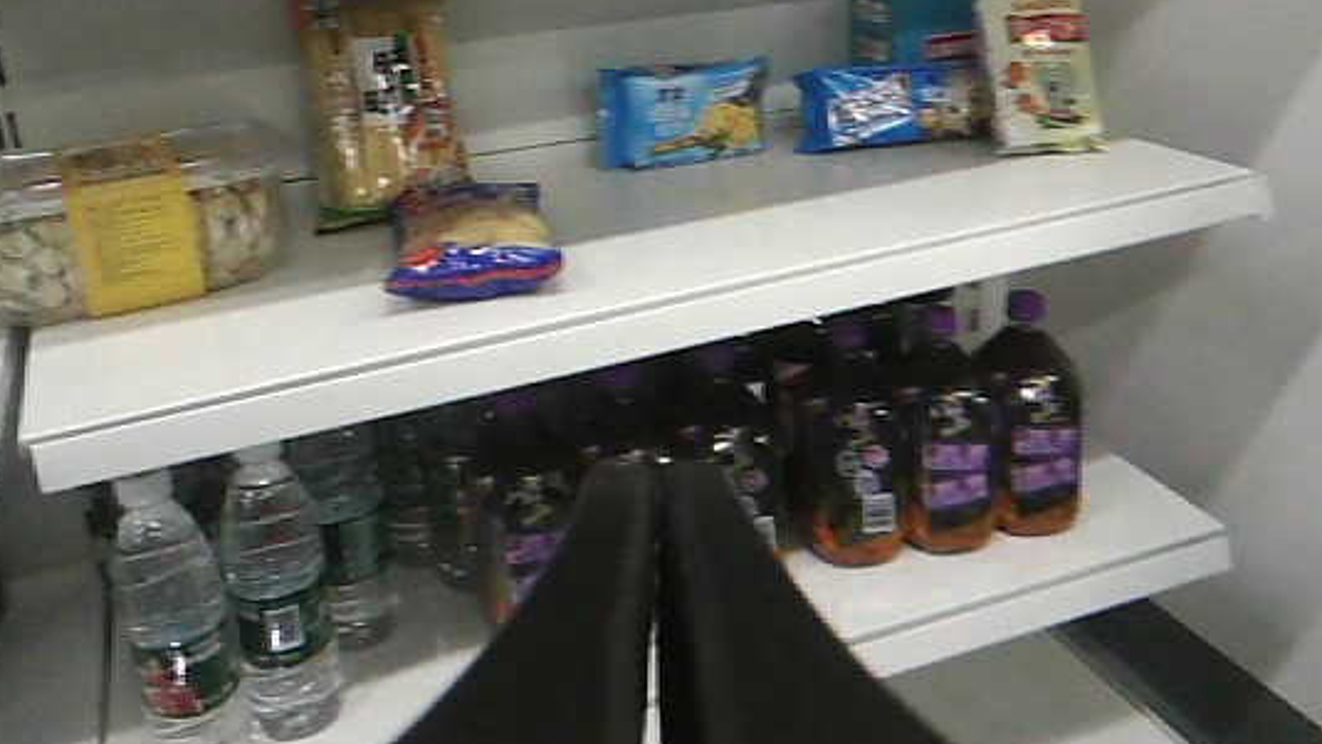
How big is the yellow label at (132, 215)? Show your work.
True span ≈ 11.5 cm
Opposite edges: (117, 145), (152, 304)
Apparent span = √((152 − 117)² + (304 − 145)²) = 163 px
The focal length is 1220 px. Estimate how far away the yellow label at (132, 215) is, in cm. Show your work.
Depth = focal length × true span ÷ apparent span = 1220 × 11.5 ÷ 163 = 86.1 cm
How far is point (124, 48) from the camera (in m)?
0.96
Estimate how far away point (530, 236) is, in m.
0.81
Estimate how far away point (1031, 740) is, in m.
1.17
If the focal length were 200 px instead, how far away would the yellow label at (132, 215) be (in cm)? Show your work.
Depth = focal length × true span ÷ apparent span = 200 × 11.5 ÷ 163 = 14.1 cm
